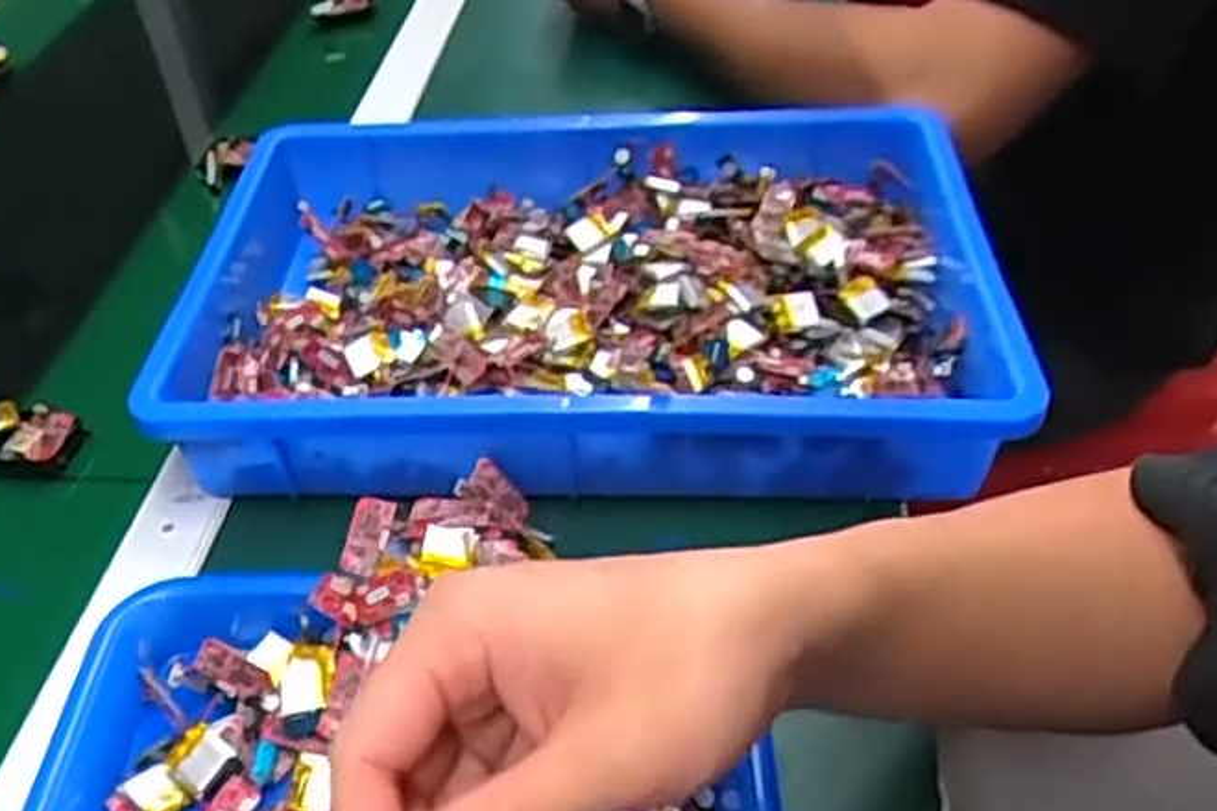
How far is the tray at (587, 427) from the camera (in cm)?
56.3
